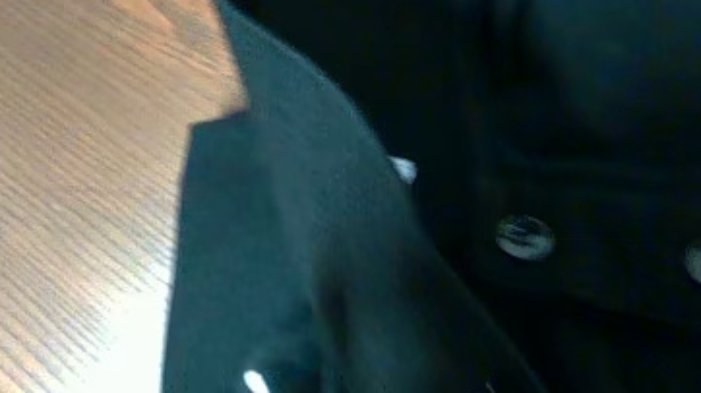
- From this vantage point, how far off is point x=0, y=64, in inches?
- Depth: 10 in.
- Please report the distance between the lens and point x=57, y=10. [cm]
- Somewhere near 25 cm.
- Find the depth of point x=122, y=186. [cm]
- It's about 24 cm away.
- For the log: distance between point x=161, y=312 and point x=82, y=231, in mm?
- The distance is about 47 mm.
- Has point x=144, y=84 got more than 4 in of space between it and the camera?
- Yes.
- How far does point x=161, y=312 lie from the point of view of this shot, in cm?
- Estimated at 23 cm.
